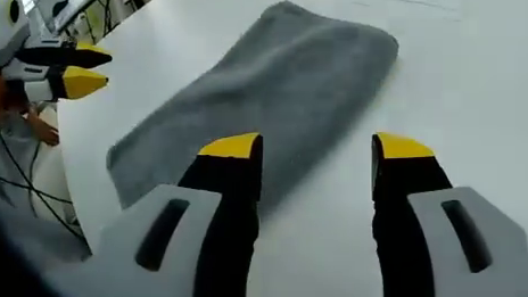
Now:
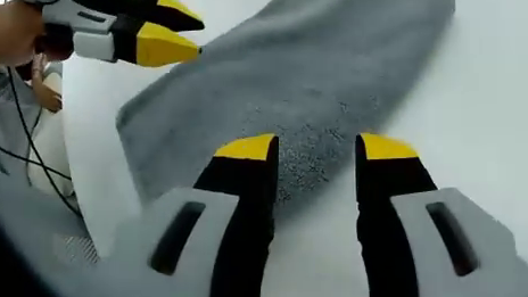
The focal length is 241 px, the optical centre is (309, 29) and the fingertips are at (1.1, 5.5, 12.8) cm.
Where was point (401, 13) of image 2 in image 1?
[340, 64]
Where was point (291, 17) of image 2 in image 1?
[240, 73]
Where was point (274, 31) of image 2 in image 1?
[225, 87]
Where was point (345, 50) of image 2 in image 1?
[290, 101]
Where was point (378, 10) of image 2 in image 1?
[319, 63]
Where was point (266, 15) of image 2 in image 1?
[220, 69]
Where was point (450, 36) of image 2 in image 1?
[396, 78]
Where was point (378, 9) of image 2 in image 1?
[319, 62]
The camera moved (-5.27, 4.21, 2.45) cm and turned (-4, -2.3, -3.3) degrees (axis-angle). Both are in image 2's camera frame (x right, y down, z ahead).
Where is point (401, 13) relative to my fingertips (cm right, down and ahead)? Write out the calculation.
In image 1: (340, 64)
Lens distortion: too large to triangulate
Depth by eye ≈ 24.9 cm
Right of the camera ≈ 10.0 cm
Down from the camera ≈ -1.8 cm
Offset = (right, down, depth) - fingertips = (10.0, -1.8, 24.9) - (1.1, 5.5, 12.8) = (8.9, -7.3, 12.1) cm
If I closed now, would that point be between the fingertips? no
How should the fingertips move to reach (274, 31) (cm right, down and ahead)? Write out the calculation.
In image 1: (225, 87)
Lens distortion: too large to triangulate
Depth by eye ≈ 25.9 cm
Right of the camera = (x - centre x) × depth / focal length = (274 - 309) × 25.9 / 241 = -3.8 cm
Down from the camera = (y - centre y) × depth / focal length = (31 - 29) × 25.9 / 241 = 0.2 cm
Offset = (right, down, depth) - fingertips = (-3.8, 0.2, 25.9) - (1.1, 5.5, 12.8) = (-4.9, -5.3, 13.1) cm
If I closed now, would that point be between the fingertips? no
